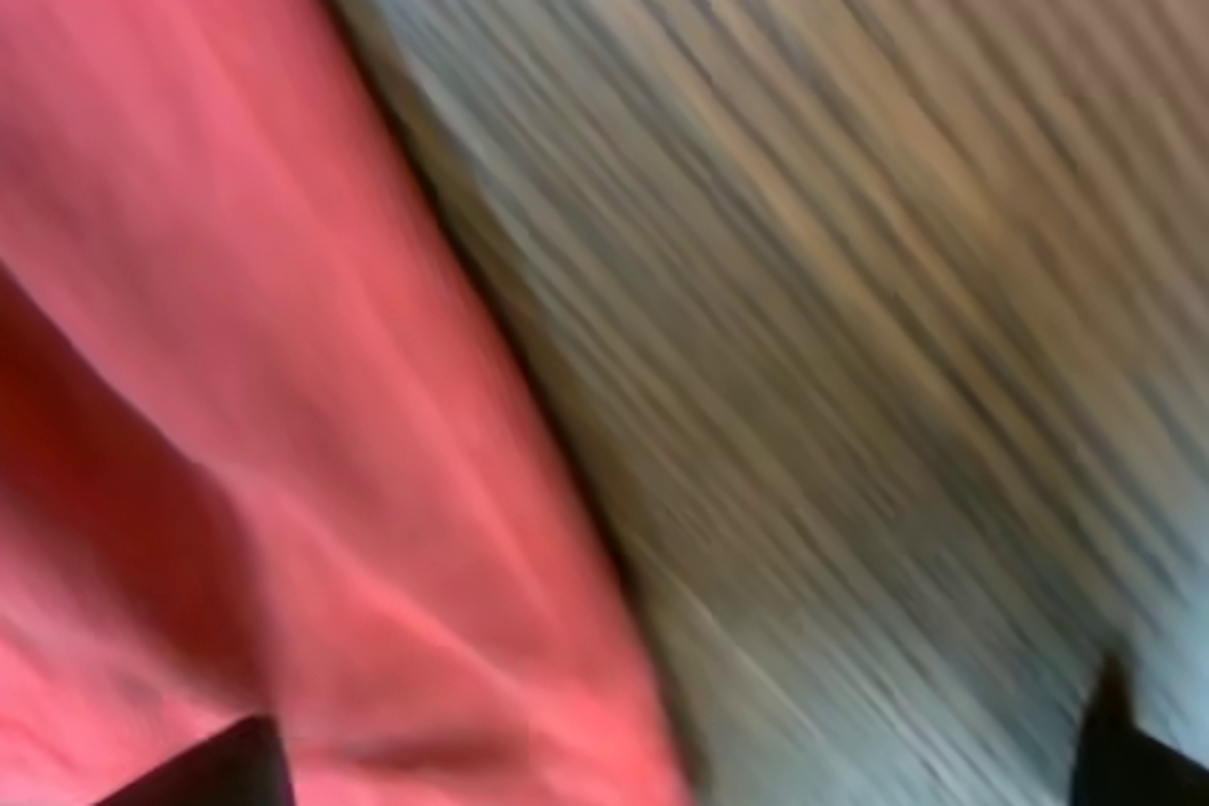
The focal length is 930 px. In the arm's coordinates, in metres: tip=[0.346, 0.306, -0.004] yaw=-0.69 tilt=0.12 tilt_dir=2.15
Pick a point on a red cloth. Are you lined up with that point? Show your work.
Red cloth: pixel (187, 504)
Going straight down, the gripper lands at: (708, 722)
Error right in the image ≈ -0.057 m
Error up in the image ≈ 0.022 m
Image right, in the arm's axes = (cos(yaw), sin(yaw)) = (cos(-0.69), sin(-0.69)) = (0.771, -0.637)
Image up, in the arm's axes = (-sin(yaw), cos(yaw)) = (0.637, 0.771)
Move = error right × image right + error up × image up = -0.057 × (0.771, -0.637) + 0.022 × (0.637, 0.771) = (-0.030, 0.053) m
New position = tip + move = (0.346, 0.306) + (-0.030, 0.053) = (0.316, 0.359) m
Length of the move = √((-0.030)² + 0.053²) = 0.061 m
Lined up (within 0.02 m)? 0.061 ≥ 0.02, so no
